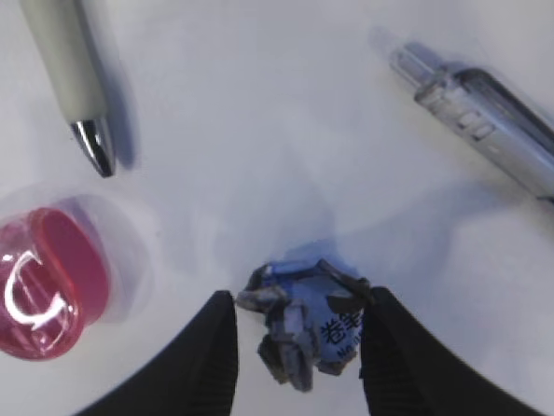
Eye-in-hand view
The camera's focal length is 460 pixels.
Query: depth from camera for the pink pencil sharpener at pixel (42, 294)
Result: roughly 127 mm
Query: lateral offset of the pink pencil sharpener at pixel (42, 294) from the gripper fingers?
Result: left: 69 mm
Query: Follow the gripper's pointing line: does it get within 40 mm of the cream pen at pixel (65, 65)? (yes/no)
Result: no
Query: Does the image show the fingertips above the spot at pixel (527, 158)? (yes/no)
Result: no
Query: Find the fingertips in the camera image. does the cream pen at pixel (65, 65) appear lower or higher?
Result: higher
